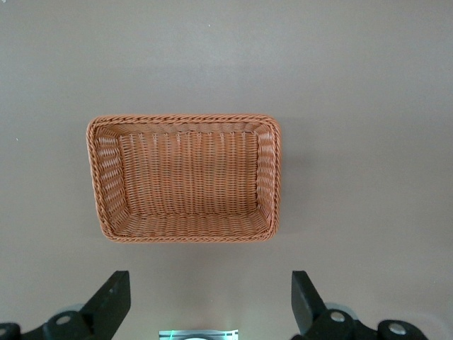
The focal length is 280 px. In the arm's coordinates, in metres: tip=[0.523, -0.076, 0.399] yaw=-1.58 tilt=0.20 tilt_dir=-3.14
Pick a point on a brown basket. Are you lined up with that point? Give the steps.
Brown basket: at (178, 177)
Spot straight below the gripper: (222, 147)
Offset right in the picture ≈ -0.090 m
Offset up in the picture ≈ -0.059 m
Picture right, in the arm's axes = (cos(yaw), sin(yaw)) = (cos(-1.58), sin(-1.58)) = (-0.009, -1.000)
Picture up, in the arm's axes = (-sin(yaw), cos(yaw)) = (1.000, -0.009)
Move = offset right × picture right + offset up × picture up = -0.090 × (-0.009, -1.000) + (-0.059) × (1.000, -0.009) = (-0.058, 0.091) m
Target = tip + move = (0.523, -0.076) + (-0.058, 0.091) = (0.465, 0.015) m
Length of the move = √((-0.058)² + 0.091²) = 0.108 m
Lined up (within 0.02 m)? 0.108 ≥ 0.02, so no
